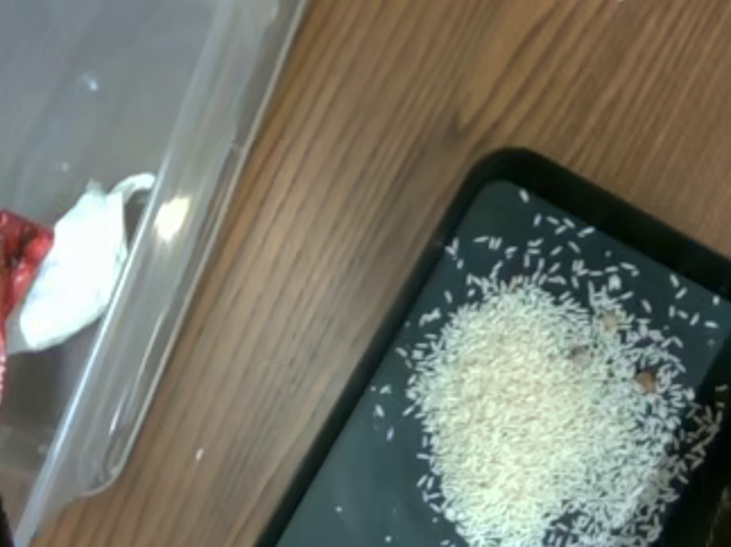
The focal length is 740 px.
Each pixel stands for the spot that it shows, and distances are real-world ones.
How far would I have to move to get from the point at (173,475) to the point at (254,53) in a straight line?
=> around 22.9 centimeters
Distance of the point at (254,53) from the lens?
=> around 38.2 centimeters
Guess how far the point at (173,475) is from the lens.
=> around 39.4 centimeters
